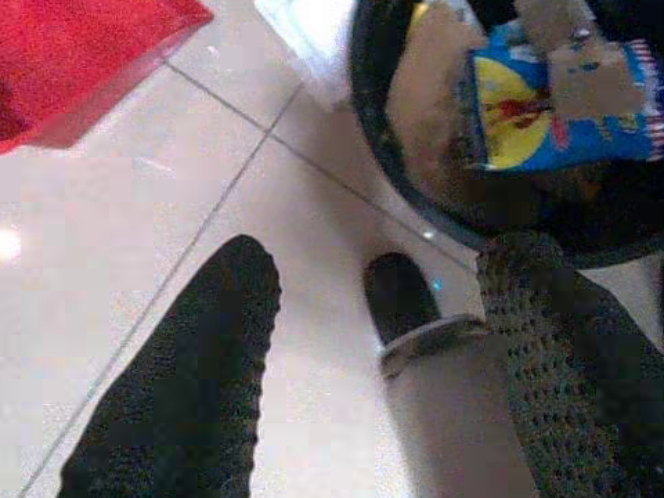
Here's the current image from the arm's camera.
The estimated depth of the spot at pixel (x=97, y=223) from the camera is 59.6cm.
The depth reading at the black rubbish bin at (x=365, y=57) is 36.7cm.
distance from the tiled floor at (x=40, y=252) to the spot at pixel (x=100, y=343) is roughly 11.8cm
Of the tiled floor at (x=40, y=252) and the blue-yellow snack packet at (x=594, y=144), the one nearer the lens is the blue-yellow snack packet.
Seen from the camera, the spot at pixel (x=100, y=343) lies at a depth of 59.5cm.
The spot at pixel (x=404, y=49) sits 44.3cm from the camera.
